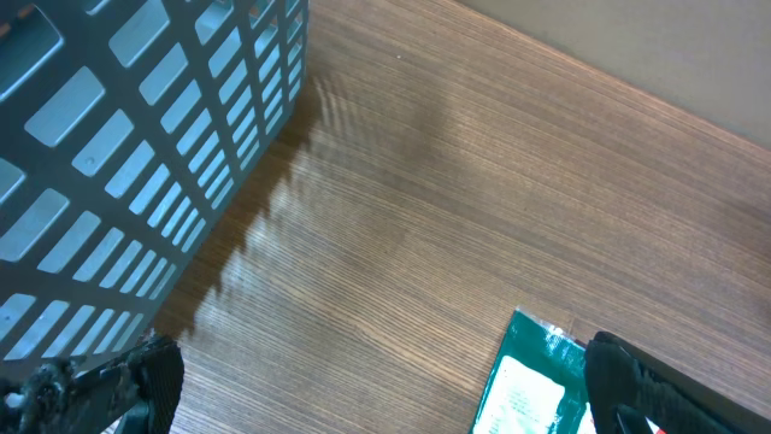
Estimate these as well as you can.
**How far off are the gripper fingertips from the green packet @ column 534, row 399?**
25.9 centimetres

